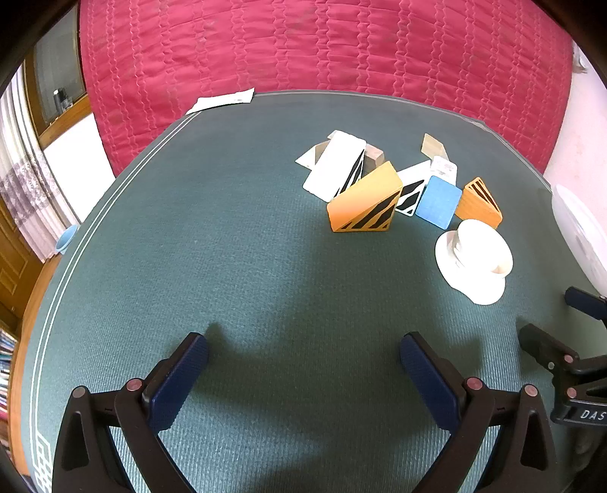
the orange block at x=365, y=208 grip opening - 39 mm
depth reading for the blue block at x=439, y=201 - 159 mm
